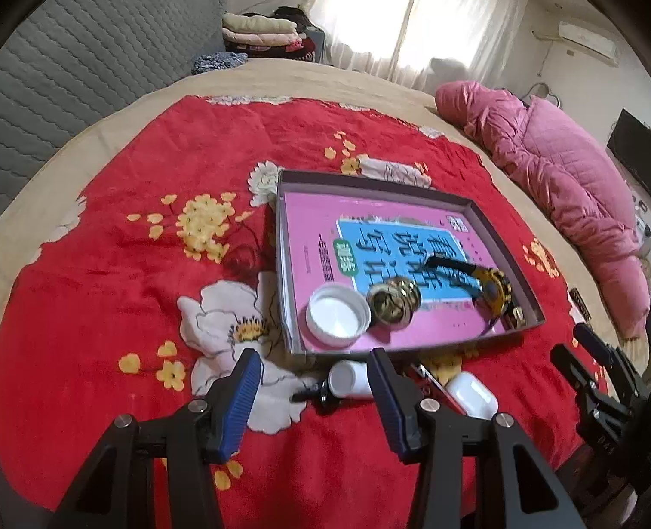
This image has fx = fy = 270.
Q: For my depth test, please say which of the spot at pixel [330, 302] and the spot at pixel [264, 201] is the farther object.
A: The spot at pixel [264, 201].
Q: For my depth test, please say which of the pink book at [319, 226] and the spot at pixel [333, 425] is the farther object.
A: The pink book at [319, 226].
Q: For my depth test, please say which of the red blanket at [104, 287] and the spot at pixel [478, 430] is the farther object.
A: The red blanket at [104, 287].
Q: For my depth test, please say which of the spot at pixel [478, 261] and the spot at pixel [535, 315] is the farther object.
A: The spot at pixel [478, 261].
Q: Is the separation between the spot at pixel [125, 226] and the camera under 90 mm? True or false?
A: False.
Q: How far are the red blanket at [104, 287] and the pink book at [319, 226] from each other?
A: 228 mm.
